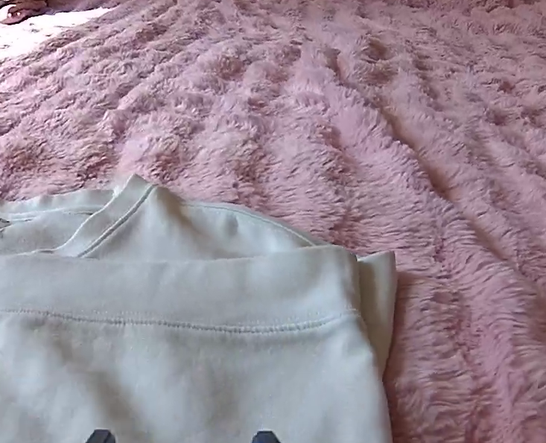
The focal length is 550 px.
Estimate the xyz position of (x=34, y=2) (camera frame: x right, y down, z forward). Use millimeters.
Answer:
(-569, -575, 1242)

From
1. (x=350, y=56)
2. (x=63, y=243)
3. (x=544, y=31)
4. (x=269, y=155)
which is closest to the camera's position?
(x=63, y=243)

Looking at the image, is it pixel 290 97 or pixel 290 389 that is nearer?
pixel 290 389

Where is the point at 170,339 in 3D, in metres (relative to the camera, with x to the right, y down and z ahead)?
(-0.051, 0.059, 0.272)

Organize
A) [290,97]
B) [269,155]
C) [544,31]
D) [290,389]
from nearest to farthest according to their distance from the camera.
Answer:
1. [290,389]
2. [269,155]
3. [290,97]
4. [544,31]

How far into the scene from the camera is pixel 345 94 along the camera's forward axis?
57.4cm

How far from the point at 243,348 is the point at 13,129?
390mm

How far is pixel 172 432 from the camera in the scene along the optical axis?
0.733 feet

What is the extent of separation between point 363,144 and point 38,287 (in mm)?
296

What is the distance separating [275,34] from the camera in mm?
924

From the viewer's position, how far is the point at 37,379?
0.796ft

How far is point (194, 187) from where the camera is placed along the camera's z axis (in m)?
0.417

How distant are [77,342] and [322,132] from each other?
1.045 ft

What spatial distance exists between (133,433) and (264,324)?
9.0 cm

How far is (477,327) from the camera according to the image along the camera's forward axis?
0.287 m

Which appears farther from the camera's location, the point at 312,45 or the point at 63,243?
the point at 312,45

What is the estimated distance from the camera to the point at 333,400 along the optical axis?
0.232 m

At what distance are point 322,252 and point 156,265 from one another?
0.096 meters

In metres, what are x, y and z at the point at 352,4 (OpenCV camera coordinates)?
(0.206, -0.532, 1.284)

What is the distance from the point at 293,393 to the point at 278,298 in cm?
6.6

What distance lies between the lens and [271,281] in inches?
12.17

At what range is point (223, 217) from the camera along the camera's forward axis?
14.25 inches

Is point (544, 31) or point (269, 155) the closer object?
point (269, 155)
